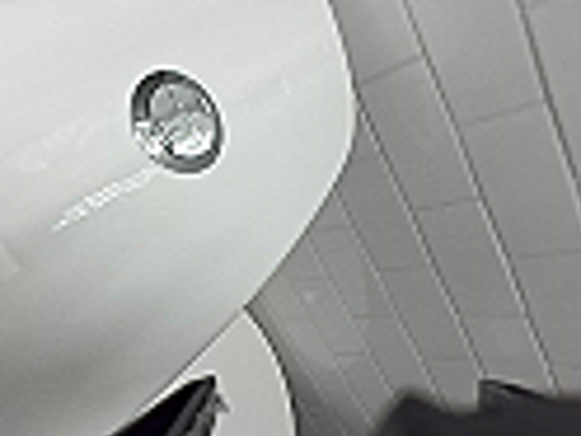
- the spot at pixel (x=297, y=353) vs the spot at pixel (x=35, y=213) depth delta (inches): 22.8
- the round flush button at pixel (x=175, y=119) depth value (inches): 9.0
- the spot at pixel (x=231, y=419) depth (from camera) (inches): 26.1
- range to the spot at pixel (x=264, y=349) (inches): 29.2
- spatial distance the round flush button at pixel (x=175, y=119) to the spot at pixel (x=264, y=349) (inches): 23.2
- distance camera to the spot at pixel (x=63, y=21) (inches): 7.8
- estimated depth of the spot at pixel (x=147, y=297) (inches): 8.1
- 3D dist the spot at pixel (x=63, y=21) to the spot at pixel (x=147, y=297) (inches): 5.5
